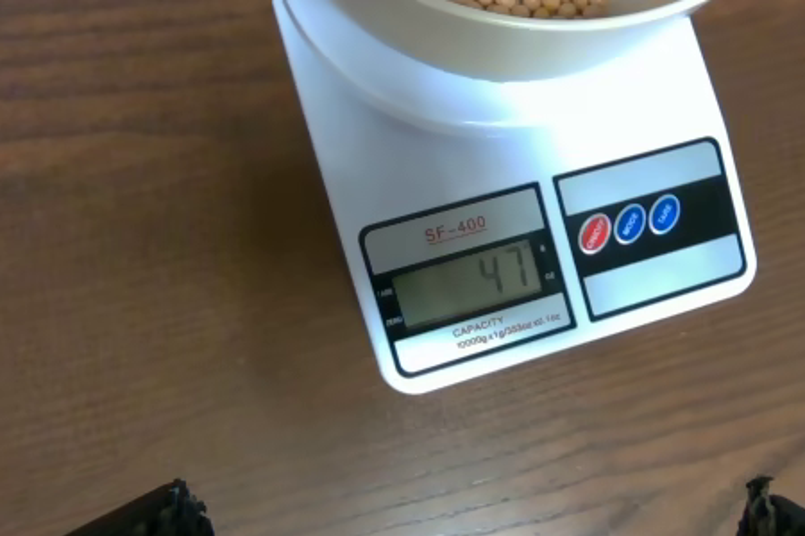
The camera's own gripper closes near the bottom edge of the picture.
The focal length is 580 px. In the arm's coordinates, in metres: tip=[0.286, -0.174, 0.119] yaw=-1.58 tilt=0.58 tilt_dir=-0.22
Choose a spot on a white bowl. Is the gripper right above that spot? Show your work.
White bowl: at (485, 45)
Spot straight below the gripper: (426, 449)
Gap right in the image ≈ 0.007 m
Gap up in the image ≈ 0.106 m
Image right, in the arm's axes = (cos(yaw), sin(yaw)) = (cos(-1.58), sin(-1.58)) = (-0.009, -1.000)
Image up, in the arm's axes = (-sin(yaw), cos(yaw)) = (1.000, -0.009)
Move = gap right · image right + gap up · image up = 0.007 · (-0.009, -1.000) + 0.106 · (1.000, -0.009) = (0.106, -0.008) m
New position = tip + move = (0.286, -0.174) + (0.106, -0.008) = (0.392, -0.182) m
Length of the move = √(0.106² + (-0.008)²) = 0.106 m
Lined up (within 0.02 m)? 0.106 ≥ 0.02, so no
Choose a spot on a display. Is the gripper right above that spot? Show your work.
Display: at (491, 277)
Spot straight below the gripper: (426, 449)
Gap right in the image ≈ 0.020 m
Gap up in the image ≈ 0.062 m
Image right, in the arm's axes = (cos(yaw), sin(yaw)) = (cos(-1.58), sin(-1.58)) = (-0.009, -1.000)
Image up, in the arm's axes = (-sin(yaw), cos(yaw)) = (1.000, -0.009)
Move = gap right · image right + gap up · image up = 0.020 · (-0.009, -1.000) + 0.062 · (1.000, -0.009) = (0.062, -0.021) m
New position = tip + move = (0.286, -0.174) + (0.062, -0.021) = (0.348, -0.195) m
Length of the move = √(0.062² + (-0.021)²) = 0.065 m
Lined up (within 0.02 m)? 0.065 ≥ 0.02, so no
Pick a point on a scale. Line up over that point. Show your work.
Scale: at (537, 197)
Spot straight below the gripper: (426, 449)
Gap right in the image ≈ 0.036 m
Gap up in the image ≈ 0.091 m
Image right, in the arm's axes = (cos(yaw), sin(yaw)) = (cos(-1.58), sin(-1.58)) = (-0.009, -1.000)
Image up, in the arm's axes = (-sin(yaw), cos(yaw)) = (1.000, -0.009)
Move = gap right · image right + gap up · image up = 0.036 · (-0.009, -1.000) + 0.091 · (1.000, -0.009) = (0.091, -0.037) m
New position = tip + move = (0.286, -0.174) + (0.091, -0.037) = (0.377, -0.211) m
Length of the move = √(0.091² + (-0.037)²) = 0.098 m
Lined up before moving (within 0.02 m)? 0.098 ≥ 0.02, so no
